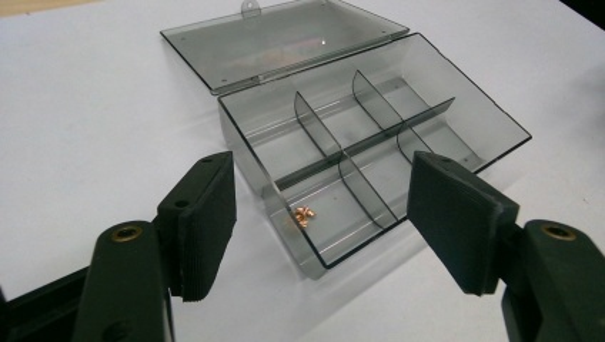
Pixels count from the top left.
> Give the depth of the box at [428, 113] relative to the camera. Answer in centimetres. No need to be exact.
25 centimetres
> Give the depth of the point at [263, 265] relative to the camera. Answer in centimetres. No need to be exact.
19 centimetres
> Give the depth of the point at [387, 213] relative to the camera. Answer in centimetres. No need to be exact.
19 centimetres
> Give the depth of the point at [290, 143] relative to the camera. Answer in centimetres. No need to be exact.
23 centimetres
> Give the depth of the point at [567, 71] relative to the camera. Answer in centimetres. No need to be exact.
34 centimetres
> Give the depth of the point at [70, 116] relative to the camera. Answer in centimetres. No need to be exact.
22 centimetres
